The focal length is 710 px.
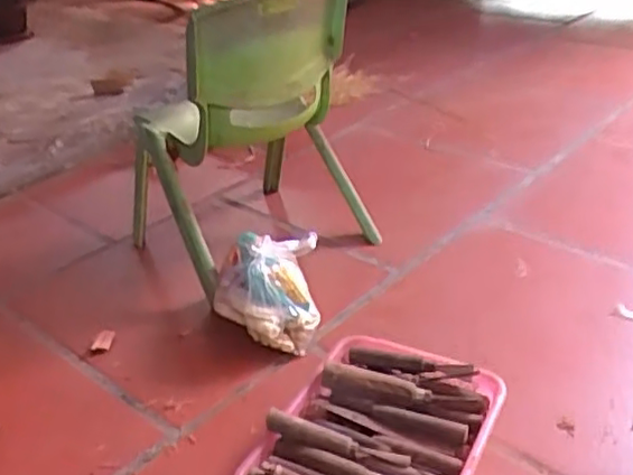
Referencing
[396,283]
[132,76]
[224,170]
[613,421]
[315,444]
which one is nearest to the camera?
[315,444]

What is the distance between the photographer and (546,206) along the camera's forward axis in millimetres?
1394

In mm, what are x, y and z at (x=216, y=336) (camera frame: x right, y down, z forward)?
(-159, 158, 1124)

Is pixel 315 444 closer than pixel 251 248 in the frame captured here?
Yes

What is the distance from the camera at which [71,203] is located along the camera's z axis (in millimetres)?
1482

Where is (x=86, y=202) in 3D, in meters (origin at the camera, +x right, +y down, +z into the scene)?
(-0.482, -0.074, 1.472)

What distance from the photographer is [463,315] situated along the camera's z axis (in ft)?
3.828

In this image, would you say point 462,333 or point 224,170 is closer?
point 462,333

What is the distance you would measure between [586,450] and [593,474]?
1.42 inches

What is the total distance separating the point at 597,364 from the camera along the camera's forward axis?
1.080 metres

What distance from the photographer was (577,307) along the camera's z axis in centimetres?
117.6

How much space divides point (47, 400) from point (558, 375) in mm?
756

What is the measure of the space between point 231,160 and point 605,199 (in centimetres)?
79.2

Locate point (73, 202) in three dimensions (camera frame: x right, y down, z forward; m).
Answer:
(-0.513, -0.074, 1.481)

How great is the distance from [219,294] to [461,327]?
0.392 meters

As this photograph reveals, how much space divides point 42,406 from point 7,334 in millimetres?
198

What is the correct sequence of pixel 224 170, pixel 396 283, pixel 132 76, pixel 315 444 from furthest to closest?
pixel 132 76, pixel 224 170, pixel 396 283, pixel 315 444

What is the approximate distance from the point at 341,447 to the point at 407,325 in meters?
0.363

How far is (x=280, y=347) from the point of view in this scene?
3.538 feet

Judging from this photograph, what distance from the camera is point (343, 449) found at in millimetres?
824

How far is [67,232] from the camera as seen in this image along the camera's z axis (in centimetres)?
142.7

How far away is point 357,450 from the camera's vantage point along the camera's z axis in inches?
32.70

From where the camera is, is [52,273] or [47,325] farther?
[52,273]
